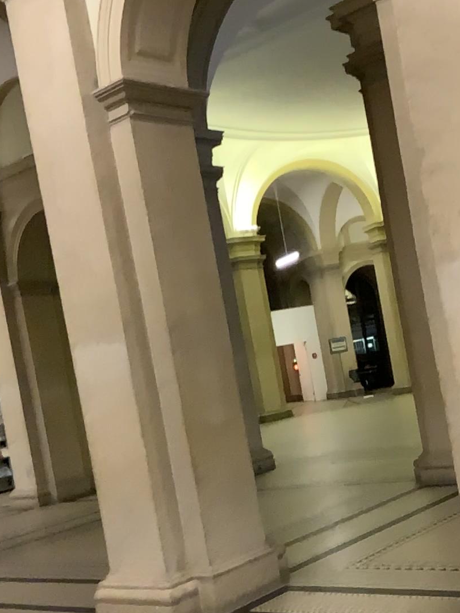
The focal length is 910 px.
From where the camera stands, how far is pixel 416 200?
4159 mm

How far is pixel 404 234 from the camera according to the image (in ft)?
14.1

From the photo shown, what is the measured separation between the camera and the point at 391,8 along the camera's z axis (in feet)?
13.5

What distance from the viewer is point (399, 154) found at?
4148 mm
